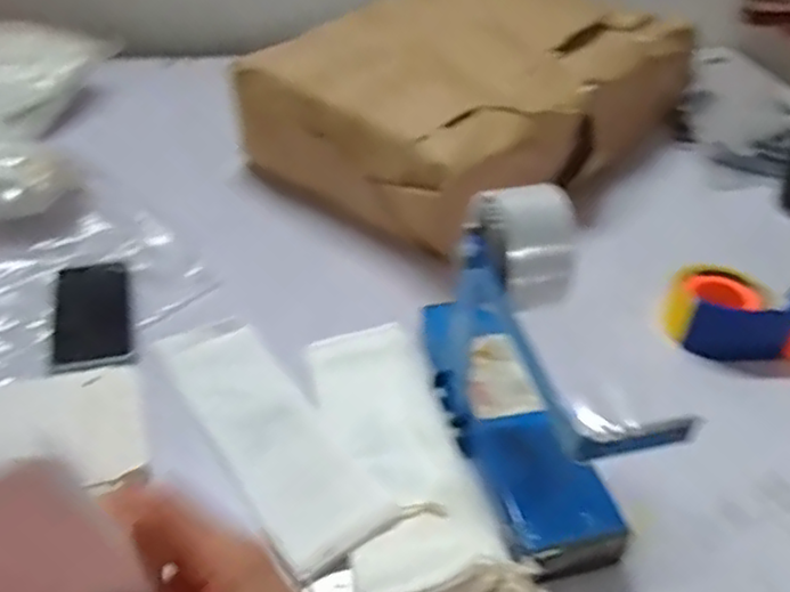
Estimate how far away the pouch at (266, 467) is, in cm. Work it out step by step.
Edge pixels: (194, 329), (350, 549)
Actual size ≈ 23.1 cm
Size in the image = √((350 - 194)² + (549 - 329)²) = 270 px
Focal length ≈ 750 px
Distance from the camera = focal length · actual size / size in the image = 750 · 23.1 / 270 = 64.2 cm
